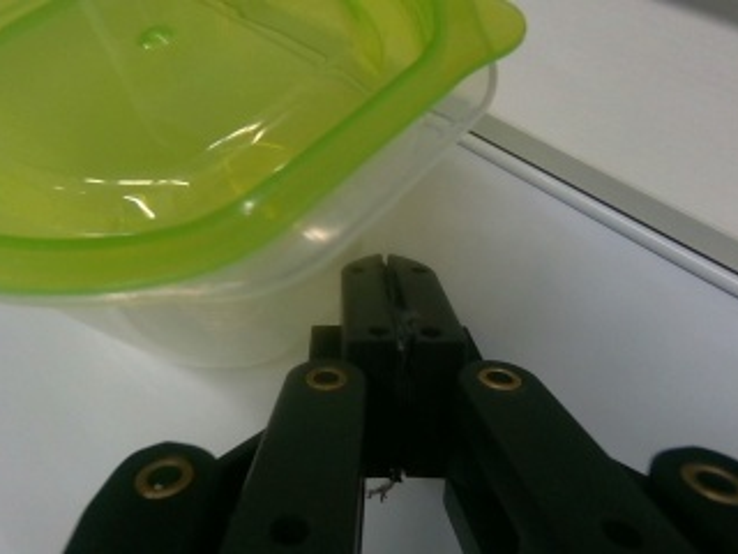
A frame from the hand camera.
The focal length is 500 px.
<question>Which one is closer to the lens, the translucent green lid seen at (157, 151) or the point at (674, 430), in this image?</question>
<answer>point at (674, 430)</answer>
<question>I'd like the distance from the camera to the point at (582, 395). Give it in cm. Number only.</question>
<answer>11.7</answer>
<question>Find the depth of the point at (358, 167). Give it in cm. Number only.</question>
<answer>12.8</answer>
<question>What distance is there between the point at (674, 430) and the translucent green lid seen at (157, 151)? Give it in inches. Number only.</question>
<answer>6.0</answer>
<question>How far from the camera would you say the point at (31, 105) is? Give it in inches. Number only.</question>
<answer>6.4</answer>
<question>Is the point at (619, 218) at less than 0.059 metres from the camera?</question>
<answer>No</answer>
